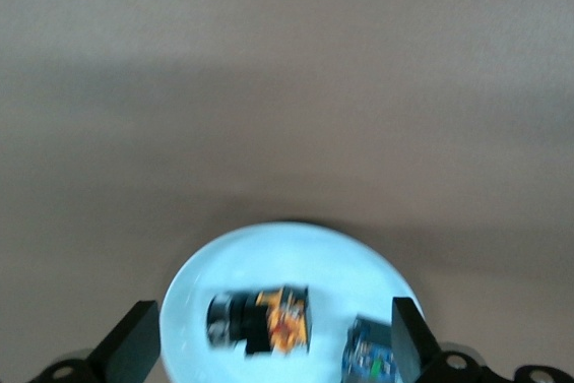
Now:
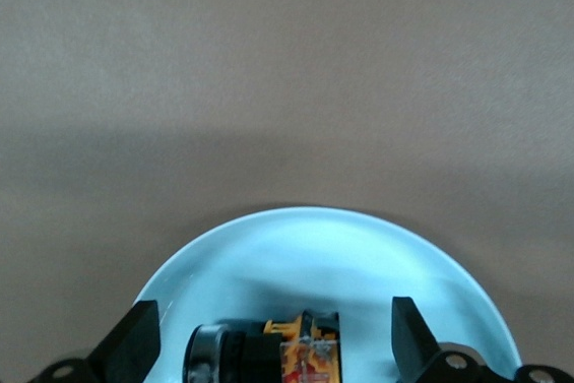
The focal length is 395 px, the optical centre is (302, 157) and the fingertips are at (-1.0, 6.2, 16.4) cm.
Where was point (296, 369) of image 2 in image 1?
[277, 325]
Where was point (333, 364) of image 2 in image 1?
[301, 322]
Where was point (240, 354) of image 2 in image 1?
[242, 315]
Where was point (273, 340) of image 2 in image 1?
[262, 307]
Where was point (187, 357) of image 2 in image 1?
[208, 316]
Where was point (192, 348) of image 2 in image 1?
[211, 311]
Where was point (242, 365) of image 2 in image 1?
[243, 322]
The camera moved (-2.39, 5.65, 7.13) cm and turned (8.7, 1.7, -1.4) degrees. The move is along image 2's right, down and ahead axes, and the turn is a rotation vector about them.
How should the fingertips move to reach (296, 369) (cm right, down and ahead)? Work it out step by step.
Match in image 1: (277, 325)
Lens distortion: small
Without the rotation = (277, 325) rotated by (-8.7, -1.7, 1.4) degrees = (257, 401)
Shift in x = 257 - 296 = -39 px
Pixels from centre = 257 - 302 = -45 px
Depth = (focal length * move right - pixels from centre * move ahead) / shift = (395 * (-2.39) - (-45) * 7.13) / (-39) = (-944.05 - (-320.85)) / (-39) = -623.2 / (-39) = 16.0 cm
Right of the camera = (x - centre x) * depth / focal length = (296 - 302) * 16.0 / 395 = -0.2 cm
Down from the camera = (y - centre y) * depth / focal length = (369 - 157) * 16.0 / 395 = 8.6 cm
From the fingertips = (right, down, depth) - fingertips = (-0.2, 8.6, 16.0) - (-1.0, 6.2, 16.4) = (0.8, 2.4, -0.4) cm
Is that point where the fingertips would close? no
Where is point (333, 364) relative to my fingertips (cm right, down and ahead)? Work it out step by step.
Match in image 1: (301, 322)
Lens distortion: small
Without the rotation = (301, 322) rotated by (-8.7, -1.7, 1.4) degrees = (284, 398)
Shift in x = 284 - 333 = -49 px
Pixels from centre = 284 - 302 = -18 px
Depth = (focal length * move right - pixels from centre * move ahead) / shift = (395 * (-2.39) - (-18) * 7.13) / (-49) = (-944.05 - (-128.34)) / (-49) = -815.71 / (-49) = 16.6 cm
Right of the camera = (x - centre x) * depth / focal length = (333 - 302) * 16.6 / 395 = 1.3 cm
Down from the camera = (y - centre y) * depth / focal length = (364 - 157) * 16.6 / 395 = 8.7 cm
From the fingertips = (right, down, depth) - fingertips = (1.3, 8.7, 16.6) - (-1.0, 6.2, 16.4) = (2.3, 2.5, 0.2) cm
Is that point where the fingertips would close? no
